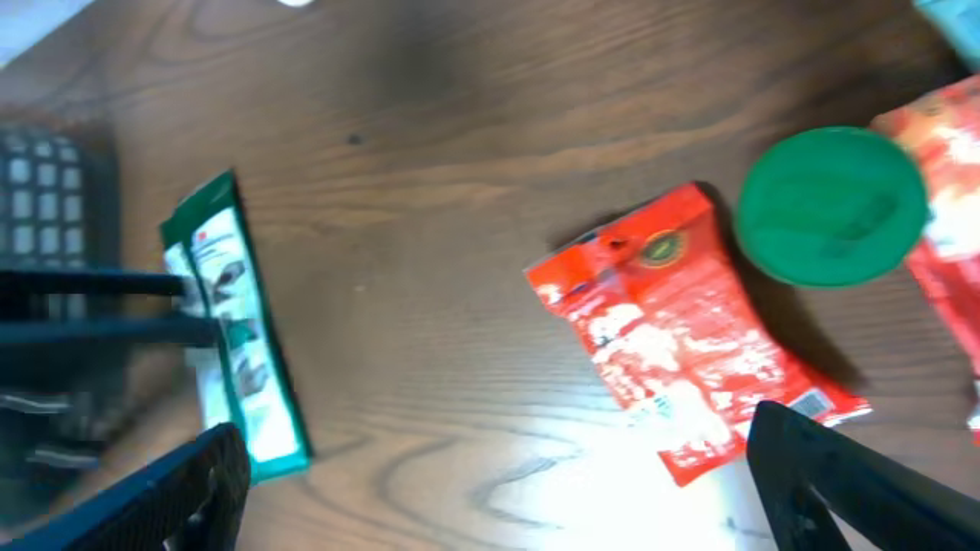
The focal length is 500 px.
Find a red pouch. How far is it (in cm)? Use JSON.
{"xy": [640, 283], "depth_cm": 28.0}
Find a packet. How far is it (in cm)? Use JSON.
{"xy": [242, 389], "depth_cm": 47.6}
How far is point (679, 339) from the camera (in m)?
0.267
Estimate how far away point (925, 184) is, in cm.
18.4
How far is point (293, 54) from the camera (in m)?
0.452
